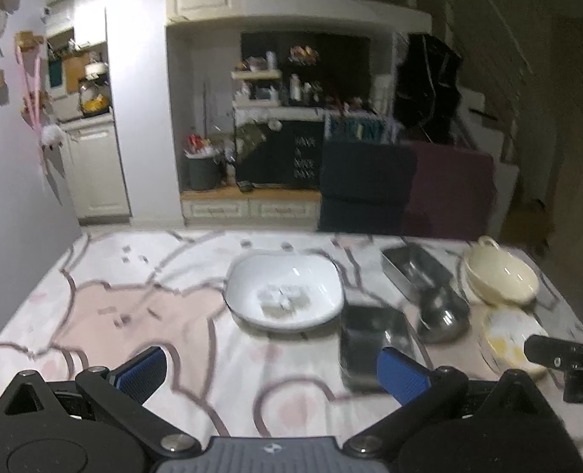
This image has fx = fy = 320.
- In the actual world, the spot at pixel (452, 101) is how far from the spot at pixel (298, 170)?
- 1.19 m.
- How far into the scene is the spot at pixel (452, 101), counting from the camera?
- 1.81 m.
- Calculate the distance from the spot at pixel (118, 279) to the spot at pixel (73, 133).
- 2.07 m.
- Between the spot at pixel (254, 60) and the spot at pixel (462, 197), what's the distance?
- 1.67 m.
